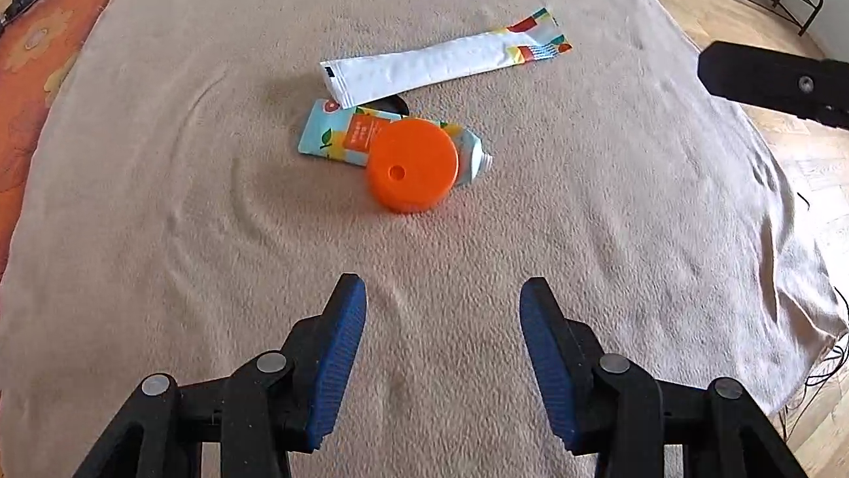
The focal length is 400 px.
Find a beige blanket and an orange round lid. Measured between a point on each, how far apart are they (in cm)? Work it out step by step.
Beige blanket: pixel (175, 235), depth: about 17.2 cm
Orange round lid: pixel (411, 164), depth: about 19.1 cm
Offset in the image plane: about 12.6 cm
Depth offset = 19.1 - 17.2 = 1.9 cm
Total distance = sqrt(offset in the image plane^2 + depth offset^2) = sqrt(12.6^2 + 1.9^2) = 12.7 cm
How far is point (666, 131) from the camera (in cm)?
29.0
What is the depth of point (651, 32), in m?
0.385
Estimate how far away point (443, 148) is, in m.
0.196
